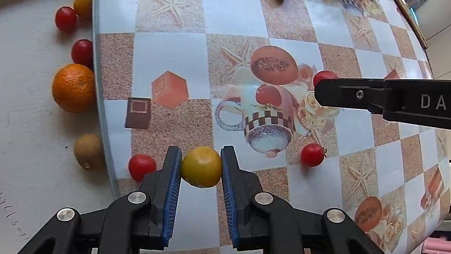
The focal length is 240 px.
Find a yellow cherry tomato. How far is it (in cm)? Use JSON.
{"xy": [202, 166], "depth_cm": 10.5}
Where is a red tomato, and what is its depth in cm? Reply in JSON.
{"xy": [66, 15], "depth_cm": 17.5}
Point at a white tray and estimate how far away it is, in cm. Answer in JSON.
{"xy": [26, 166], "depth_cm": 14.5}
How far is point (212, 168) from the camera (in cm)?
10.5
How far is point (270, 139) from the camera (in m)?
0.197
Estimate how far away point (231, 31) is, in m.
0.223
